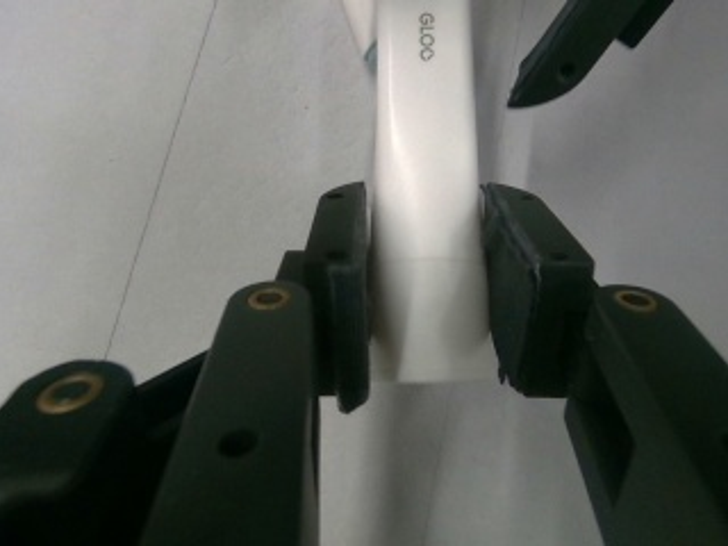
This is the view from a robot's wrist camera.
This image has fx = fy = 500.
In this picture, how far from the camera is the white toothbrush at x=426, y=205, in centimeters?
8 centimeters

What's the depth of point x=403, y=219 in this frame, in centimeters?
8 centimeters

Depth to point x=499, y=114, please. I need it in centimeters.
14 centimeters

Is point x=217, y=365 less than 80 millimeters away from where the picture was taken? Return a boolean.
true

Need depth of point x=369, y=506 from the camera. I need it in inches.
5 inches

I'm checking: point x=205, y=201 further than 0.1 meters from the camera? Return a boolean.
true

